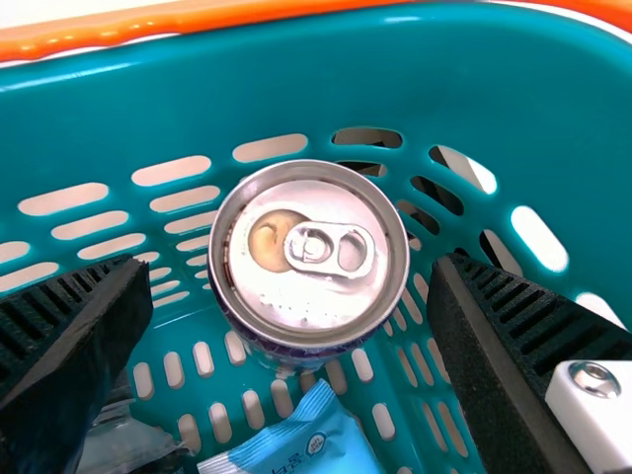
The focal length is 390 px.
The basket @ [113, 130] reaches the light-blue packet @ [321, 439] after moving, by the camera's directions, 5.8cm right, 13.1cm down and 8.7cm forward.
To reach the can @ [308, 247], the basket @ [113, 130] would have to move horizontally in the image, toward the right.
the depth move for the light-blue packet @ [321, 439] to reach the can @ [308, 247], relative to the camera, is closer
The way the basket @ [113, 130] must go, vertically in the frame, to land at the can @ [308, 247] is down.
